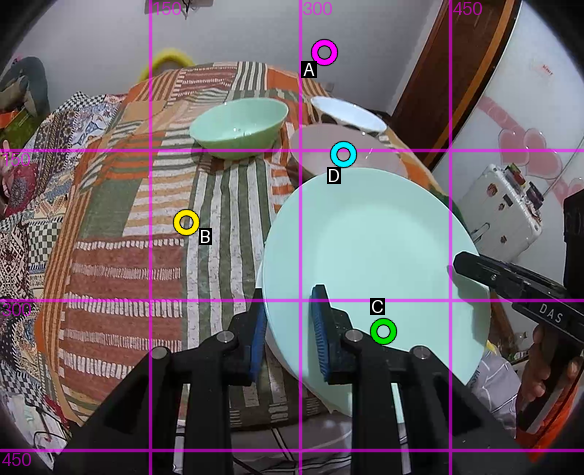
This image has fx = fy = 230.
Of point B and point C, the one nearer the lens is point C.
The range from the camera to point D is 0.308 m.
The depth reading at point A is 1.288 m.
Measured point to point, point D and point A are 1.633 m apart.
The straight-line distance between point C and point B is 0.221 m.
